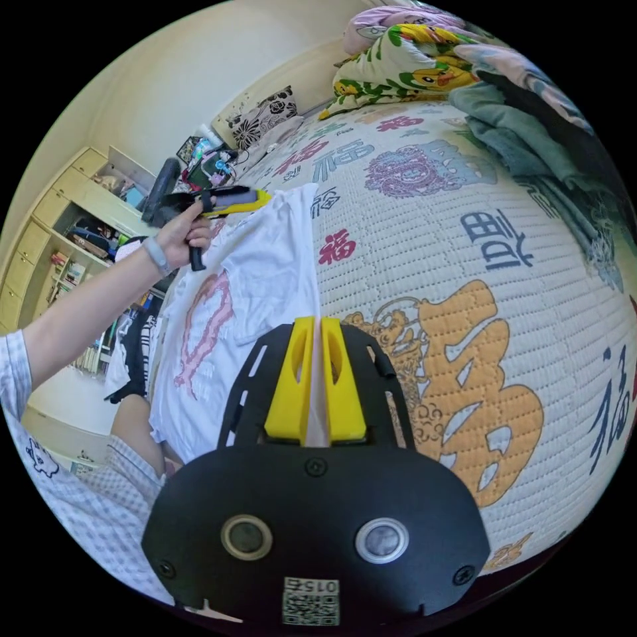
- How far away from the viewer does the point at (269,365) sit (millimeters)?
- About 83 millimeters
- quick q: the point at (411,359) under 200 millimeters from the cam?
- Yep
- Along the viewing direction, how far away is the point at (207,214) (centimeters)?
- About 23.3 centimeters
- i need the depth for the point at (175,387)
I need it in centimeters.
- About 31.7 centimeters
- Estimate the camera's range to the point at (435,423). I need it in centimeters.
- About 9.4 centimeters
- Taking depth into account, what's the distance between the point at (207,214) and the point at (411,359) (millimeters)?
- About 330 millimeters
